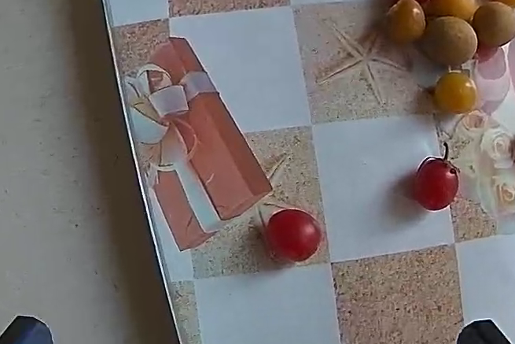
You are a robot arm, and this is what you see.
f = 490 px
Input: For my lab report, what is the width of the red tomato at 292,235?
Output: 2.4 cm
Input: Quick one: depth of the small red fruit at 436,179?
Output: 21.0 cm
